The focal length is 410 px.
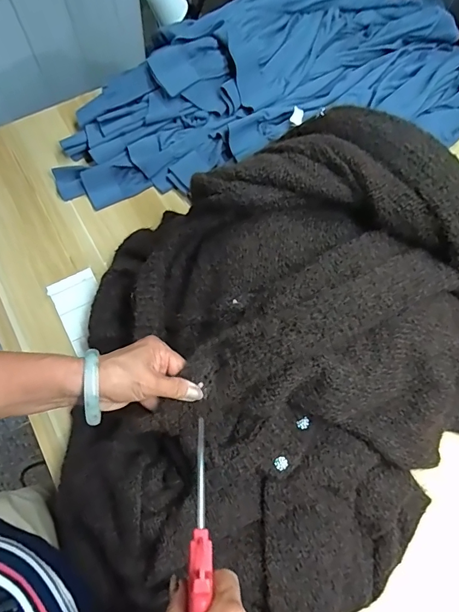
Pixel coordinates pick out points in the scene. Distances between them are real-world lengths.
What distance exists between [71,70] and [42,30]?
0.142m

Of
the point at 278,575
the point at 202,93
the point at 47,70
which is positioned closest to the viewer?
the point at 278,575

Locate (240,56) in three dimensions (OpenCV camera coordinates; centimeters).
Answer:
(1.8, -43.6, 74.7)

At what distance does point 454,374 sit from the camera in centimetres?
47.0

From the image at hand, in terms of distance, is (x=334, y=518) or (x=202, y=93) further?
(x=202, y=93)

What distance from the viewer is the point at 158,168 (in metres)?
0.739

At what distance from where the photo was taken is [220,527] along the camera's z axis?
1.542 ft

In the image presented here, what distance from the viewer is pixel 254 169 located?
0.461m

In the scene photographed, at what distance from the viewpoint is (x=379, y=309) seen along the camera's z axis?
0.415 m

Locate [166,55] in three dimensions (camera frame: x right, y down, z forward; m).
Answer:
(-0.112, -0.437, 0.744)

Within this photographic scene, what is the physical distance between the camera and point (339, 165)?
0.448 m

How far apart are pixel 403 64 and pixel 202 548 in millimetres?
851

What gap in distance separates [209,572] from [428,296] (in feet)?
1.116

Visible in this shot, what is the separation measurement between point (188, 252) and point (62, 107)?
1.682 ft

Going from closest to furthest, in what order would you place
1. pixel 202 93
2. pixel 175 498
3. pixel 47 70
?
pixel 175 498, pixel 202 93, pixel 47 70

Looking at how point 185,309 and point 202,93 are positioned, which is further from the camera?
point 202,93

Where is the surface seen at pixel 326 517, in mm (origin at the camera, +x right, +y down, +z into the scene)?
(112, 245, 460)

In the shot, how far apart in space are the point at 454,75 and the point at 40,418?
89.0 cm

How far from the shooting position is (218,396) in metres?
0.422

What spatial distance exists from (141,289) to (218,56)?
0.465 meters

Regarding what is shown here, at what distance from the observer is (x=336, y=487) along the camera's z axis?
0.455 metres

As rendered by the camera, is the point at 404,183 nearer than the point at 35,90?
Yes

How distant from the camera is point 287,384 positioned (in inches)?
16.54
